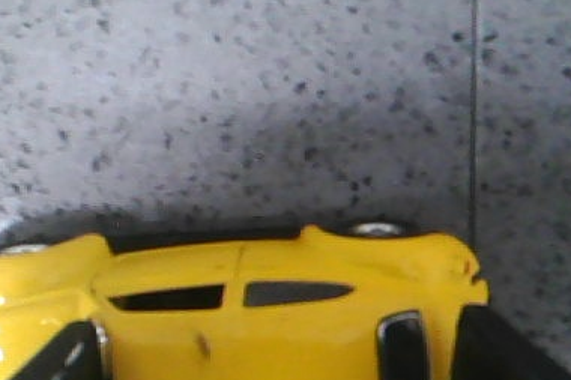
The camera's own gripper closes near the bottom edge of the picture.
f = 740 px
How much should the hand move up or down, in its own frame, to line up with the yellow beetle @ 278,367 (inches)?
You need 0.1 inches up.
